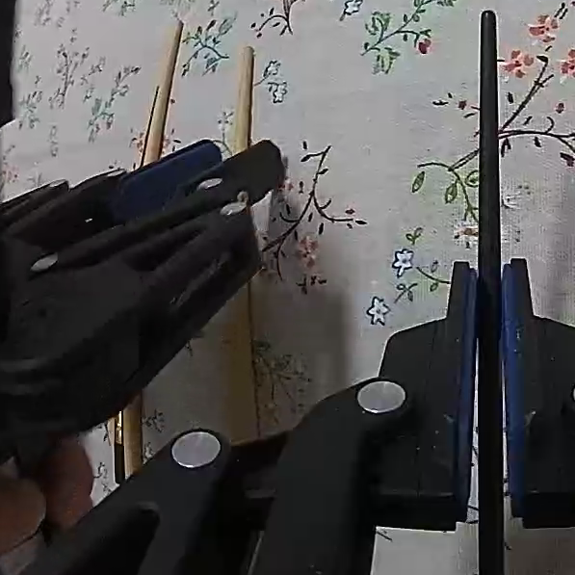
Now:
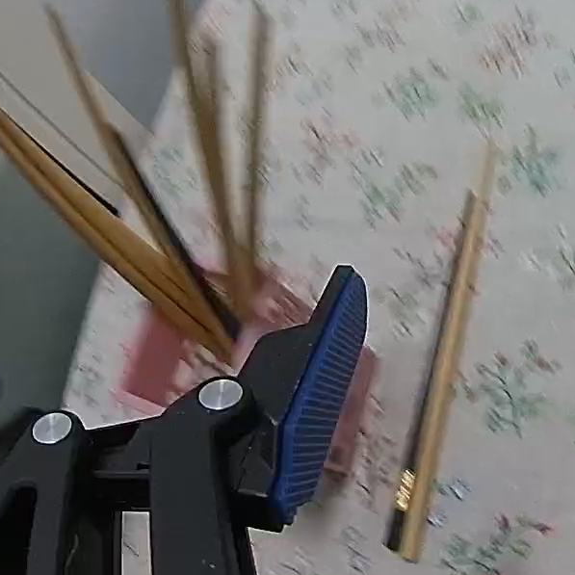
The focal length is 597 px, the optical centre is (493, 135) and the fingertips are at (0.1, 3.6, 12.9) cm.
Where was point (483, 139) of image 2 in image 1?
[174, 20]
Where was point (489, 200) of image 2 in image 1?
[171, 90]
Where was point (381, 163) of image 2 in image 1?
[103, 70]
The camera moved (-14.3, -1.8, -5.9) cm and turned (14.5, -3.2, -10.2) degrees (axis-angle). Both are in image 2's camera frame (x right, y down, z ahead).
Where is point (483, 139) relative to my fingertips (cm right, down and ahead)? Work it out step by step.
Same point in image 1: (174, 20)
Lens distortion: too large to triangulate
Depth by eye ≈ 36.2 cm
Right of the camera = (x − centre x) × depth / focal length = (483 − 493) × 36.2 / 597 = -0.6 cm
Down from the camera = (y − centre y) × depth / focal length = (139 − 135) × 36.2 / 597 = 0.2 cm
Offset = (right, down, depth) − fingertips = (-0.6, 0.2, 36.2) − (0.1, 3.6, 12.9) = (-0.7, -3.4, 23.3) cm
If I closed now, would that point be between the fingertips? no
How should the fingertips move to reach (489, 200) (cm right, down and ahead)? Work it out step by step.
Same point in image 1: (171, 90)
Lens distortion: too large to triangulate
Depth by eye ≈ 33.5 cm
Right of the camera = (x − centre x) × depth / focal length = (489 − 493) × 33.5 / 597 = -0.2 cm
Down from the camera = (y − centre y) × depth / focal length = (200 − 135) × 33.5 / 597 = 3.6 cm
Offset = (right, down, depth) − fingertips = (-0.2, 3.6, 33.5) − (0.1, 3.6, 12.9) = (-0.3, 0.0, 20.6) cm
If I closed now, would that point be between the fingertips? no
